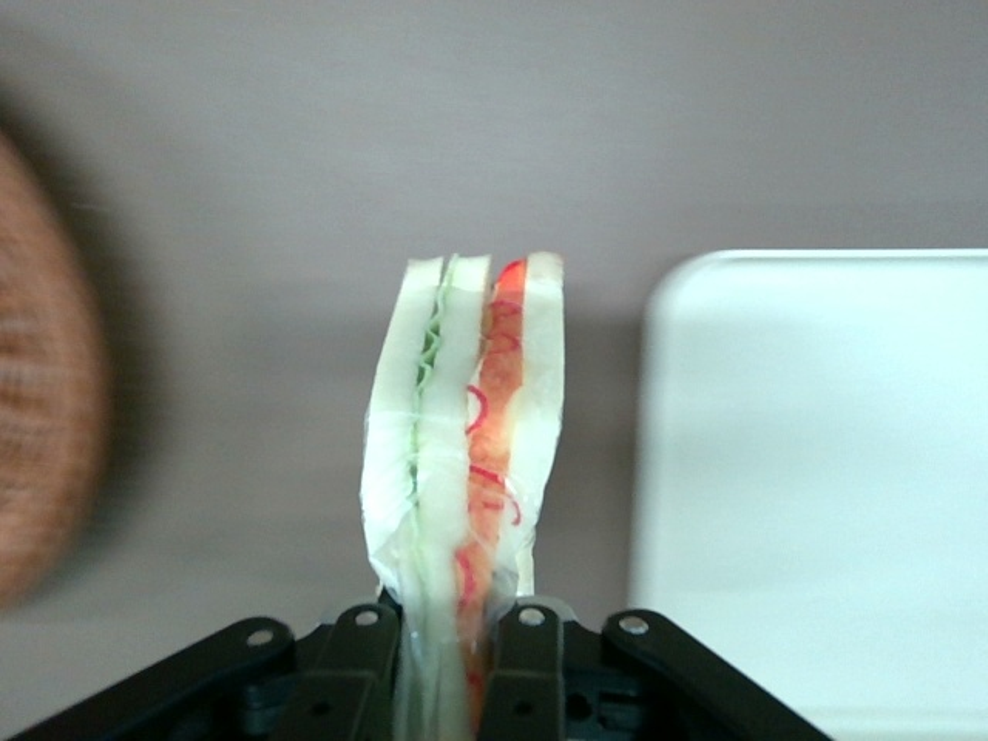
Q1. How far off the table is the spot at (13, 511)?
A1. about 25 millimeters

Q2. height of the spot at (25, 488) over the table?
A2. about 22 millimeters

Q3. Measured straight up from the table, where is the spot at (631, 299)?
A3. about 0 millimeters

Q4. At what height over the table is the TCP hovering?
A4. about 134 millimeters

